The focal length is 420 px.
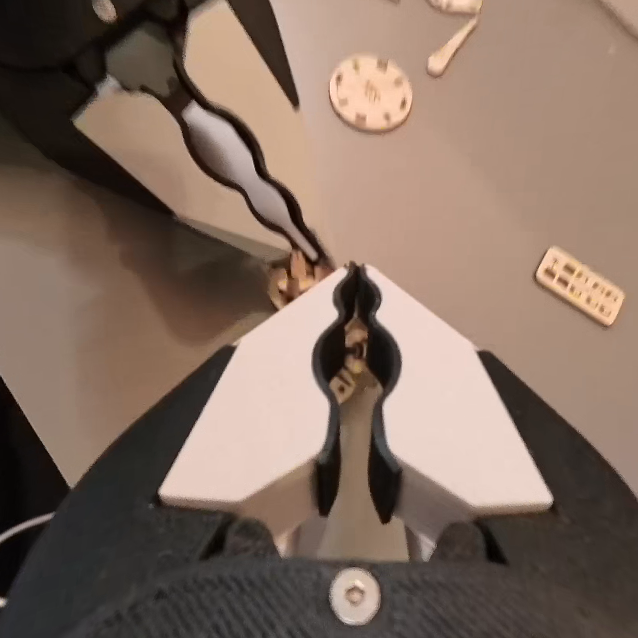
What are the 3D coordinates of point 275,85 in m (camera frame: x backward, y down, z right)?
(-0.147, -0.084, -0.014)

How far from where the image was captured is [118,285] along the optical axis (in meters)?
0.226

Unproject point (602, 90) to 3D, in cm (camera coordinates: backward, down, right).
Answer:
(-27.3, -16.4, 20.2)

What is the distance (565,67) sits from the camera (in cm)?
27.5

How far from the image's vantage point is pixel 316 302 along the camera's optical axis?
0.111 meters

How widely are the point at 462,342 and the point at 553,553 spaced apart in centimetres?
4.7

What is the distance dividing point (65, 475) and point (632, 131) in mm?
393

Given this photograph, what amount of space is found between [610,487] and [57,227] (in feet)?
0.844

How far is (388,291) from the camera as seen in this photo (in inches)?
4.49

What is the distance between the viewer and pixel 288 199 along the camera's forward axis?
168 millimetres

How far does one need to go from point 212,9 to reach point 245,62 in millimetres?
17

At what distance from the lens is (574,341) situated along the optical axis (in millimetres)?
232

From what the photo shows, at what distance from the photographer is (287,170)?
0.518 feet

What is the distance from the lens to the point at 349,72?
0.261 m

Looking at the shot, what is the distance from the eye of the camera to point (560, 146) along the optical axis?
0.261 metres

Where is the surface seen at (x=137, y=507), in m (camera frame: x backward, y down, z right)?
(-0.067, 0.028, -0.027)
